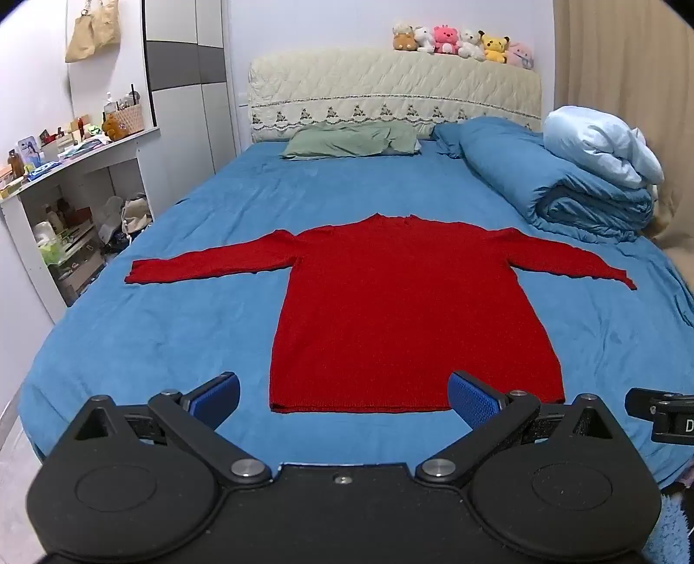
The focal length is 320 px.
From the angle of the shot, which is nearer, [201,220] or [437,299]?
[437,299]

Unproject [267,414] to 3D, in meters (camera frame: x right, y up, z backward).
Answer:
(-0.099, -0.146, -0.375)

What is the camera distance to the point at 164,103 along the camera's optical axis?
1.004 m

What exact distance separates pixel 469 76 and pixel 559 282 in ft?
5.001

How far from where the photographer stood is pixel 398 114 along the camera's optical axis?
5.183ft

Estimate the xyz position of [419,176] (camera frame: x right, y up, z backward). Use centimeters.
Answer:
(27.1, 45.4, -111.5)

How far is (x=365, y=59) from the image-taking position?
143.1 centimetres

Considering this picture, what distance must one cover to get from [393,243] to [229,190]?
0.693 meters

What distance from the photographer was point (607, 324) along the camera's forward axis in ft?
1.517

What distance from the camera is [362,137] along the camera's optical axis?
4.497 ft

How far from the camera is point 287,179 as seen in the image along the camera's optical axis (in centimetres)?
112.7

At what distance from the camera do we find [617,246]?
692mm

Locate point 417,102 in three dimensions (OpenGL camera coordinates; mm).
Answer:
(401, 1108, -1536)

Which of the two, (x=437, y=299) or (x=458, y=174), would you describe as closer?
(x=437, y=299)

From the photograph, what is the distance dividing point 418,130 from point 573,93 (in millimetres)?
907

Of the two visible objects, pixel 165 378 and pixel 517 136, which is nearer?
pixel 165 378

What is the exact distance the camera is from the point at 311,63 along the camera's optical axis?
57.30 inches

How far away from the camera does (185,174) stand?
1.293 metres

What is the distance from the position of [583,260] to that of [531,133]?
0.762 metres

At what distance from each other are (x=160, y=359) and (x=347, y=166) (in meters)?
1.063

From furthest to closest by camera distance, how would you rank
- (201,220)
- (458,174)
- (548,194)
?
(458,174), (201,220), (548,194)

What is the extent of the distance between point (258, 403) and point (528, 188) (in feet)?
2.694

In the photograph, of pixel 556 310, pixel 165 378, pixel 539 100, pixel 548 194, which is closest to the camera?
pixel 165 378
